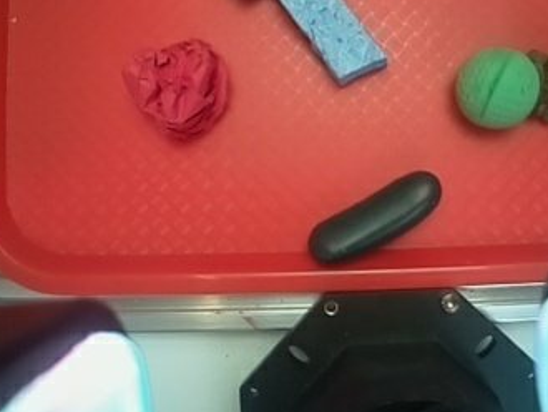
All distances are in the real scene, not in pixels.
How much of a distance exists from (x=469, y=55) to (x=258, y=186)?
0.137 meters

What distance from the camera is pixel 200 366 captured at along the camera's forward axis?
0.319 metres

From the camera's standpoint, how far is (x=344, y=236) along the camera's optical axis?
0.277 metres

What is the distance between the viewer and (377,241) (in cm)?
27.8

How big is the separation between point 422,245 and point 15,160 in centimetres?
23.0

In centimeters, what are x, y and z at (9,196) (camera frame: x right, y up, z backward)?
(-14.8, 0.5, -32.0)

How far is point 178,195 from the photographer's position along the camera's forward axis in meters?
0.308

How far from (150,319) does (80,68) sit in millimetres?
145

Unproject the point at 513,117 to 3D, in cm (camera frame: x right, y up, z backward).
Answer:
(12.3, 4.5, -26.8)

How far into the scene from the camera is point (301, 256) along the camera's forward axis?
0.298 meters

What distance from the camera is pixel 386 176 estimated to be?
29.4 cm

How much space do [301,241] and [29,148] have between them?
0.527 feet

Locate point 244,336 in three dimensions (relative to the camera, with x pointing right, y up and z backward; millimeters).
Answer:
(-16, -71, -314)

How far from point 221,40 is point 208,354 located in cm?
17.4

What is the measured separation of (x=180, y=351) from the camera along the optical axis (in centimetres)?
31.9

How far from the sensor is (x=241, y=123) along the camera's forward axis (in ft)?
0.992

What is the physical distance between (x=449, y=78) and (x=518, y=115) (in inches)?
1.71

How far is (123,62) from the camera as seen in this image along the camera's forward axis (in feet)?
1.015
